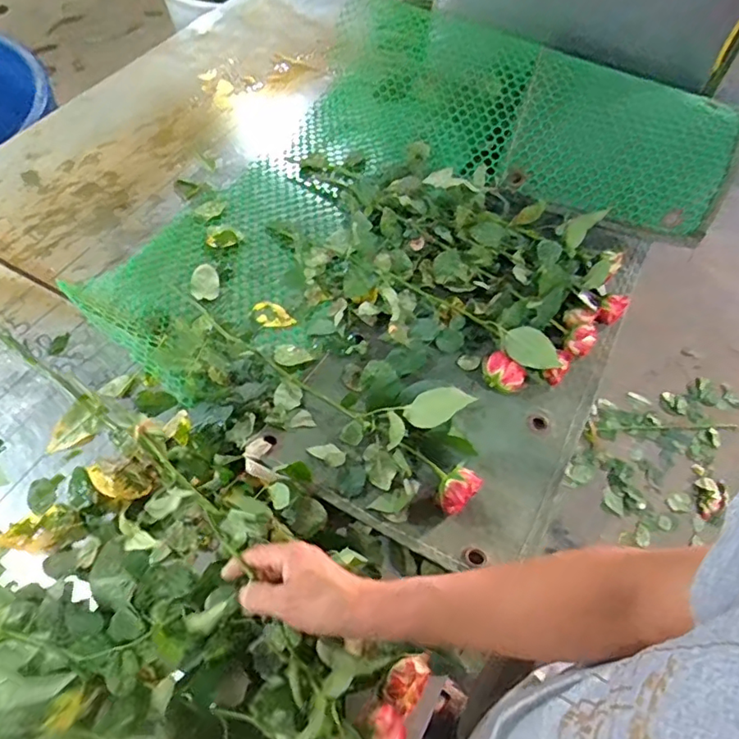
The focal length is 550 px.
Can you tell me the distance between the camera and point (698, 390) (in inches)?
64.08

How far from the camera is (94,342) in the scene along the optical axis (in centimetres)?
70.6

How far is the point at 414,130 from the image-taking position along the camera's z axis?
92.7 centimetres

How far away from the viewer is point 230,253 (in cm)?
81.9

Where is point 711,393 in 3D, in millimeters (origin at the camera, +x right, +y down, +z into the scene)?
(1009, 70, 1625)

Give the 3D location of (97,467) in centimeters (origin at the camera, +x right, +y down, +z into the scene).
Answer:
(-30.1, 10.8, 60.2)

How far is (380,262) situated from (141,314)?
1.114 feet

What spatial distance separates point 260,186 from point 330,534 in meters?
0.60

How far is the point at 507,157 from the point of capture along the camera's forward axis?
0.89 m

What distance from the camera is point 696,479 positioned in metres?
1.48

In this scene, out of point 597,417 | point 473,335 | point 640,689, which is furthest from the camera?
point 597,417

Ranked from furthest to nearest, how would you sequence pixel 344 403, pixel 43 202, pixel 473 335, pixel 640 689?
pixel 43 202, pixel 473 335, pixel 344 403, pixel 640 689

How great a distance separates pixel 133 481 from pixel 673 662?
52.3 centimetres

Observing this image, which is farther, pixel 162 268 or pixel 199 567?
pixel 162 268

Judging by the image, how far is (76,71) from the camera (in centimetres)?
233.9

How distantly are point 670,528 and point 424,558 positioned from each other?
44.71 inches

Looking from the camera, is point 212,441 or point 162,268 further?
point 162,268

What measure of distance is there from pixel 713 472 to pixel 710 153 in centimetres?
98.7

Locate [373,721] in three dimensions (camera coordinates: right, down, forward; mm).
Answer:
(3, 284, 440)

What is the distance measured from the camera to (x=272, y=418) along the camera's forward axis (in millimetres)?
647

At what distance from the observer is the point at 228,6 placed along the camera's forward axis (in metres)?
1.30

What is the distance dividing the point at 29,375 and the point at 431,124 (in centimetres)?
70.9

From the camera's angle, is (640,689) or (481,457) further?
(481,457)
